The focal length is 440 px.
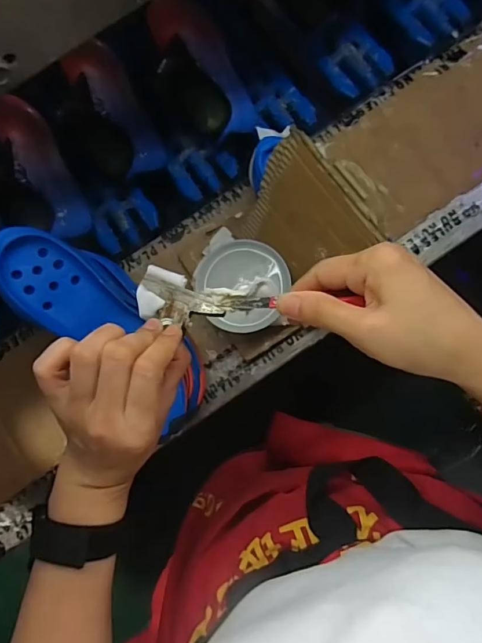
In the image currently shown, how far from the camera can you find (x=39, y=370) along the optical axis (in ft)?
0.802

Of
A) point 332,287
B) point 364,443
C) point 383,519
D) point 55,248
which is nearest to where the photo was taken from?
point 332,287

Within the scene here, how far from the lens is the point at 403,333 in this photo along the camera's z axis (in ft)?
0.761

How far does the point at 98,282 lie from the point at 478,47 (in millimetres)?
610

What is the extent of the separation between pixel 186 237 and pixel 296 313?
14.15 inches

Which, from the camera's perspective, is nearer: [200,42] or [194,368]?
[194,368]

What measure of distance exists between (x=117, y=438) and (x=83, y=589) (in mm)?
112

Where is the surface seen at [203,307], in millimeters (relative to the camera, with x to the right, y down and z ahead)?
(-25, -10, 295)

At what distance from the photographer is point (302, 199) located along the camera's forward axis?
0.472 metres

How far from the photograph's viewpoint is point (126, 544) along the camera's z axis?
947mm

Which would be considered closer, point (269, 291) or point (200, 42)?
point (269, 291)

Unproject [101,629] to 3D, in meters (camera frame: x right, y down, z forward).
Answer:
(-0.092, 0.201, 0.291)

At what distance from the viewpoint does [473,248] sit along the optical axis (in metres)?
1.165

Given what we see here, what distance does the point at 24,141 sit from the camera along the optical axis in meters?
0.610

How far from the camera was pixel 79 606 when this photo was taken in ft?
0.914

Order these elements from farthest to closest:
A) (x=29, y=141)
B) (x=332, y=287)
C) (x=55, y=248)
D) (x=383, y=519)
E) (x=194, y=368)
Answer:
1. (x=29, y=141)
2. (x=194, y=368)
3. (x=55, y=248)
4. (x=383, y=519)
5. (x=332, y=287)

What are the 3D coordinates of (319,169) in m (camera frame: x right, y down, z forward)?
(0.081, -0.158, 0.450)

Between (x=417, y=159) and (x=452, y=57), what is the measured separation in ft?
0.534

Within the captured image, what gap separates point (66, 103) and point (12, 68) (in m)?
0.337

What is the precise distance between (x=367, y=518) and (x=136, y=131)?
553 mm

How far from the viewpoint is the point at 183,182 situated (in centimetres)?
64.3

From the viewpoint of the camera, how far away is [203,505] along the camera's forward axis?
538 millimetres

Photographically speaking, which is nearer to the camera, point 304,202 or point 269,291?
point 269,291
